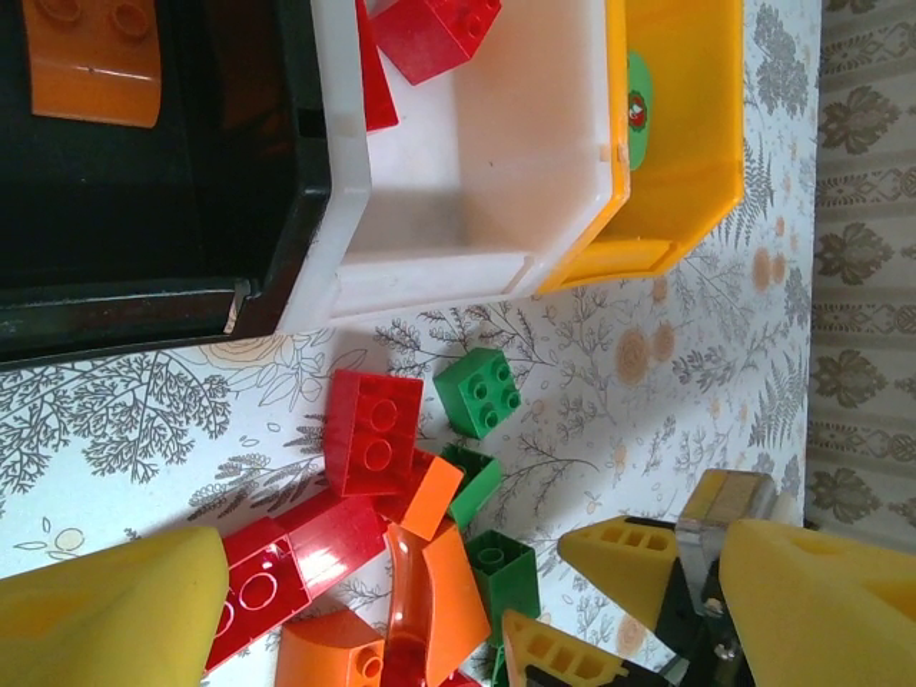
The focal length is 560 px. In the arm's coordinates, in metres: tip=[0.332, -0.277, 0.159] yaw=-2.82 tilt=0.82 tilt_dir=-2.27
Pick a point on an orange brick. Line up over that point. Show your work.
Orange brick: at (93, 59)
Where the gripper would land: (206, 427)
Gap right in the picture ≈ -0.033 m
Gap up in the picture ≈ 0.113 m
Picture right, in the arm's axes = (cos(yaw), sin(yaw)) = (cos(-2.82), sin(-2.82)) = (-0.949, -0.316)
Picture up, in the arm's axes = (-sin(yaw), cos(yaw)) = (0.316, -0.949)
Move = gap right * picture right + gap up * picture up = -0.033 * (-0.949, -0.316) + 0.113 * (0.316, -0.949) = (0.067, -0.097) m
New position = tip + move = (0.332, -0.277) + (0.067, -0.097) = (0.399, -0.374) m
Length of the move = sqrt(0.067^2 + (-0.097)^2) = 0.118 m
Lined up to begin with (within 0.02 m)? 0.118 >= 0.02, so no
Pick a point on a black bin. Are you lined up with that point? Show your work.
Black bin: at (159, 188)
Where the gripper would land: (206, 427)
Gap right in the picture ≈ -0.014 m
Gap up in the picture ≈ 0.082 m
Picture right, in the arm's axes = (cos(yaw), sin(yaw)) = (cos(-2.82), sin(-2.82)) = (-0.949, -0.316)
Picture up, in the arm's axes = (-sin(yaw), cos(yaw)) = (0.316, -0.949)
Move = gap right * picture right + gap up * picture up = -0.014 * (-0.949, -0.316) + 0.082 * (0.316, -0.949) = (0.039, -0.073) m
New position = tip + move = (0.332, -0.277) + (0.039, -0.073) = (0.371, -0.350) m
Length of the move = sqrt(0.039^2 + (-0.073)^2) = 0.083 m
Lined up (within 0.02 m)? 0.083 >= 0.02, so no
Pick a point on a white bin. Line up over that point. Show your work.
White bin: at (473, 159)
Where the gripper would land: (206, 427)
Gap right in the picture ≈ 0.115 m
Gap up in the picture ≈ 0.109 m
Picture right, in the arm's axes = (cos(yaw), sin(yaw)) = (cos(-2.82), sin(-2.82)) = (-0.949, -0.316)
Picture up, in the arm's axes = (-sin(yaw), cos(yaw)) = (0.316, -0.949)
Move = gap right * picture right + gap up * picture up = 0.115 * (-0.949, -0.316) + 0.109 * (0.316, -0.949) = (-0.075, -0.140) m
New position = tip + move = (0.332, -0.277) + (-0.075, -0.140) = (0.257, -0.417) m
Length of the move = sqrt((-0.075)^2 + (-0.140)^2) = 0.159 m
Lined up to begin with (within 0.02 m)? 0.159 >= 0.02, so no
